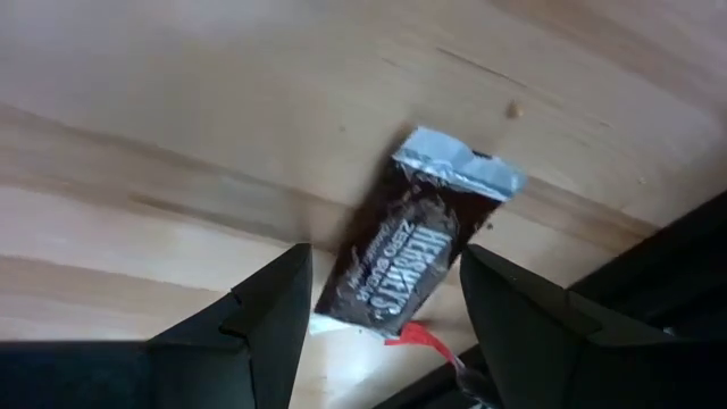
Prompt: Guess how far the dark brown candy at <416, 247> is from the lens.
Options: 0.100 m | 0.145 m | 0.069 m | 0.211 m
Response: 0.100 m

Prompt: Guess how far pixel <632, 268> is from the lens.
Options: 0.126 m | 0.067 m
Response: 0.126 m

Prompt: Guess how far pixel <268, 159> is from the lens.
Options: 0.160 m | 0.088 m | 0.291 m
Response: 0.088 m

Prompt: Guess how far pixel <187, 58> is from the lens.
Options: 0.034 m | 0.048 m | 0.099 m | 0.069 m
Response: 0.069 m

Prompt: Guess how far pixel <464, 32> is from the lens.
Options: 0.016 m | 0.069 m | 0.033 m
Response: 0.069 m

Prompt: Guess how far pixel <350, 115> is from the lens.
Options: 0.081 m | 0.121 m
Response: 0.081 m

